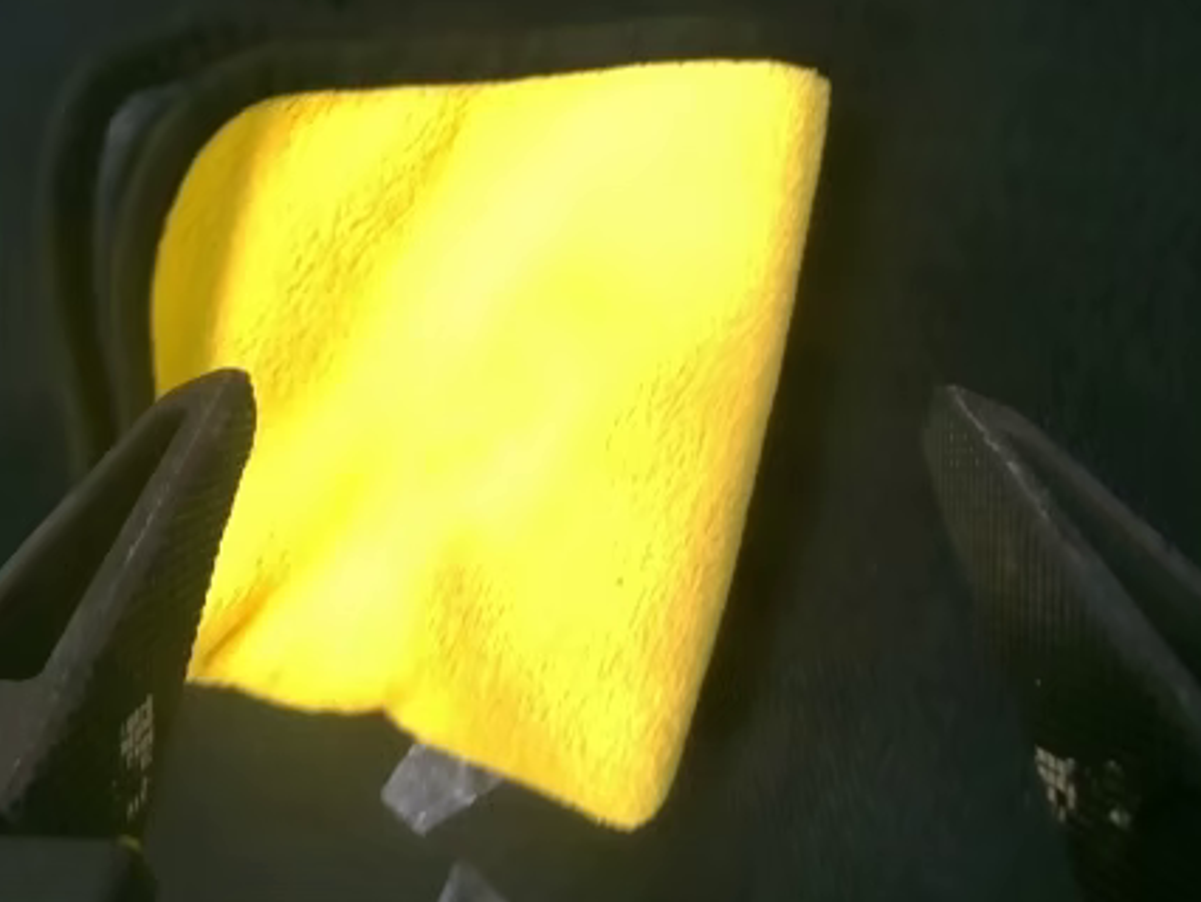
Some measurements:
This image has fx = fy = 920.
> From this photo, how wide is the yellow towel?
5.6 inches.
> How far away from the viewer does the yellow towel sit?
7.9 inches.
